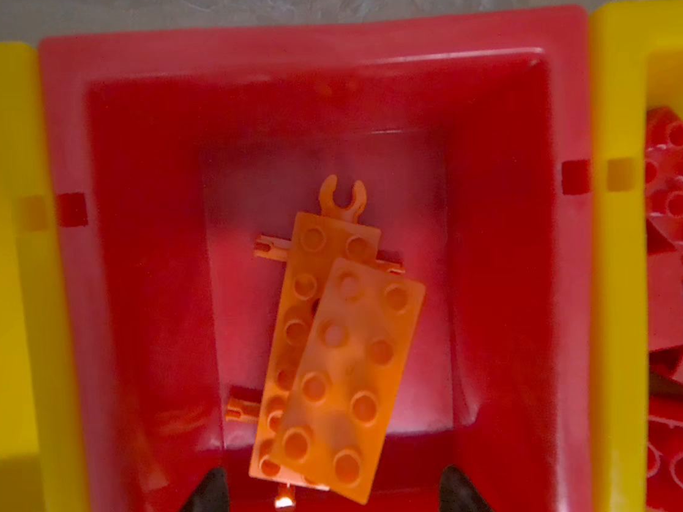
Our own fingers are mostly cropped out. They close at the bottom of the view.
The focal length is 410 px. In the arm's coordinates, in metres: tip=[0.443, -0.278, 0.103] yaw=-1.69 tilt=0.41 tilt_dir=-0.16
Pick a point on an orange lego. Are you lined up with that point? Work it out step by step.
Orange lego: at (352, 372)
Going straight down, the gripper lands at: (326, 405)
Gap right in the picture ≈ 0.009 m
Gap up in the picture ≈ 0.010 m
Picture right, in the arm's axes = (cos(yaw), sin(yaw)) = (cos(-1.69), sin(-1.69)) = (-0.119, -0.993)
Picture up, in the arm's axes = (-sin(yaw), cos(yaw)) = (0.993, -0.119)
Move = gap right * picture right + gap up * picture up = 0.009 * (-0.119, -0.993) + 0.010 * (0.993, -0.119) = (0.009, -0.010) m
Goal = tip + move = (0.443, -0.278) + (0.009, -0.010) = (0.452, -0.288) m
Distance to move = sqrt(0.009^2 + (-0.010)^2) = 0.013 m
Lined up (within 0.02 m)? 0.013 < 0.02, so yes
